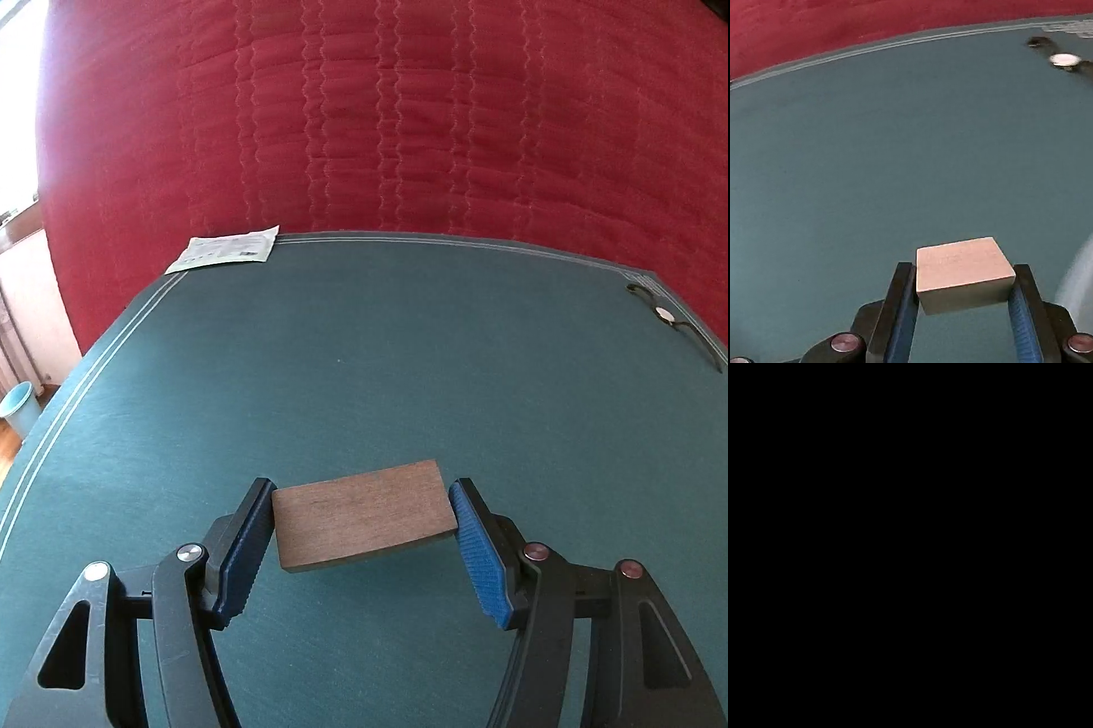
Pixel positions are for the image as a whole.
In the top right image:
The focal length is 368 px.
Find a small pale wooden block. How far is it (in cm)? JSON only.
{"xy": [962, 274], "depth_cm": 11.2}
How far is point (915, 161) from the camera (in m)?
0.295
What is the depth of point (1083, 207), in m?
0.234
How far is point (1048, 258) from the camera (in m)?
0.209
